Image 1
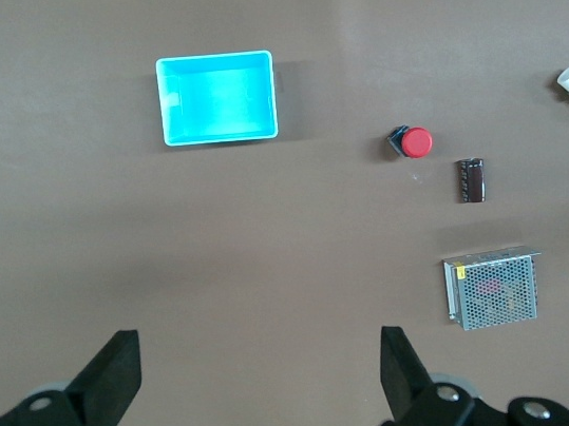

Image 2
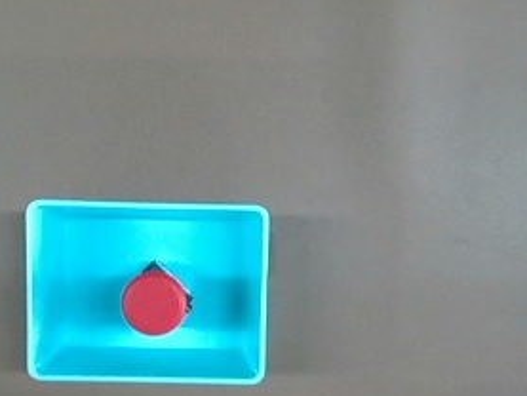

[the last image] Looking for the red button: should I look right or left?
Left.

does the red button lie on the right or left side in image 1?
Right.

